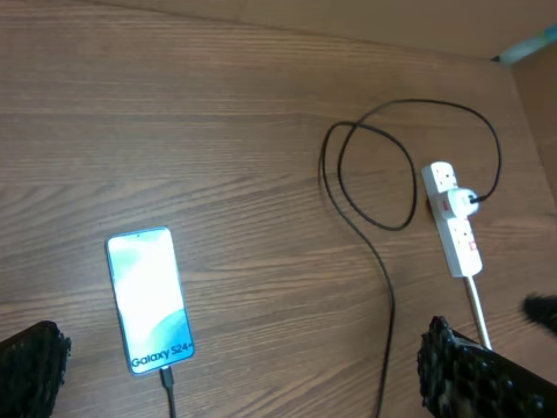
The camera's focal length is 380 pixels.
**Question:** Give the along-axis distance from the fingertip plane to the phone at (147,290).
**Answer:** That'd be 28.2 centimeters.

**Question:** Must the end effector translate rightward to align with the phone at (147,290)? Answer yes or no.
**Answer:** No.

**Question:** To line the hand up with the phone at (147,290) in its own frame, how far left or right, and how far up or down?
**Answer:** Go 11.7 centimeters to the left and 20.6 centimeters down.

